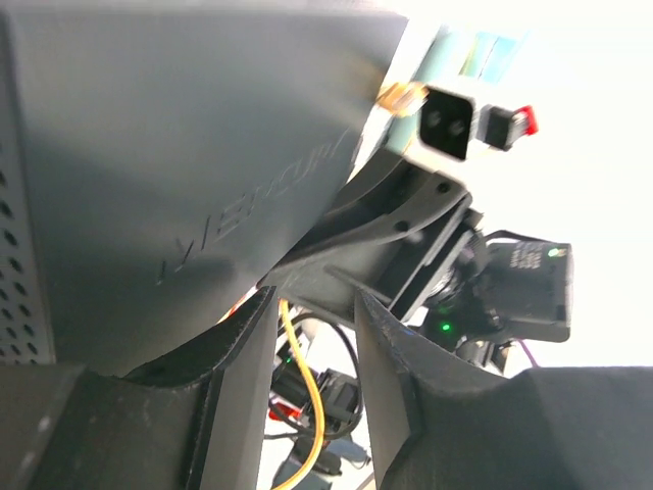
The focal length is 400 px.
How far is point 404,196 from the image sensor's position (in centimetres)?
23.9

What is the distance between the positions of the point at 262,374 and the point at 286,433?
526mm

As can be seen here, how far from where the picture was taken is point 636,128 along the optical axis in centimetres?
59.4

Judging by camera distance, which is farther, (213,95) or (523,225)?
(523,225)

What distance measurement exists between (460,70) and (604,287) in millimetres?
455

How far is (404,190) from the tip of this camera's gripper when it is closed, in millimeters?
119

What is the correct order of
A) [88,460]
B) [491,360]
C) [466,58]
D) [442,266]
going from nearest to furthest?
[88,460], [442,266], [491,360], [466,58]

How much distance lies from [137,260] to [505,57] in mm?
545

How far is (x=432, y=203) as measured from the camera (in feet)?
0.70

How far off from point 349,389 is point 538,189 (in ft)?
1.48

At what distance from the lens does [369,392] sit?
99 millimetres

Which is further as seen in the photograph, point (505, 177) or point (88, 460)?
point (505, 177)

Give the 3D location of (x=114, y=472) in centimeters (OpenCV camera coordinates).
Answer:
(-2.0, 2.2, 3.9)

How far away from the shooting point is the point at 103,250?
0.202 feet

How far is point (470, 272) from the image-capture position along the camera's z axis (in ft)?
0.91

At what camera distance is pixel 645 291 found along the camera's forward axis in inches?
25.73

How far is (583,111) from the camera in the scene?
610 millimetres

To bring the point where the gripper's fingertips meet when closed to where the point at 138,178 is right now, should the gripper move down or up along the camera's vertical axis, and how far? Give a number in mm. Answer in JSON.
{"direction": "up", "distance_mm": 29}

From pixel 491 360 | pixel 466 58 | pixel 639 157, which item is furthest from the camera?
pixel 639 157

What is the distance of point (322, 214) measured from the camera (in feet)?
0.71

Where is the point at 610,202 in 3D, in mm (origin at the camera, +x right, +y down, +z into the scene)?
(469, -74, 634)

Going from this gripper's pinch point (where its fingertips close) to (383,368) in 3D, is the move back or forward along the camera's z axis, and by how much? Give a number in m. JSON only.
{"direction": "back", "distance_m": 0.067}

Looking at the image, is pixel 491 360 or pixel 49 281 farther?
pixel 491 360

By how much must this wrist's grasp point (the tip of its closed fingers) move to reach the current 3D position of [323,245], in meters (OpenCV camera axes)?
(0.004, -0.020, 0.052)

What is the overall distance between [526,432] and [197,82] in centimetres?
6.1

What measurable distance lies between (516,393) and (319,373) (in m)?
0.62

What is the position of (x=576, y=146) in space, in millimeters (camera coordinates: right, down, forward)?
(409, -162, 627)
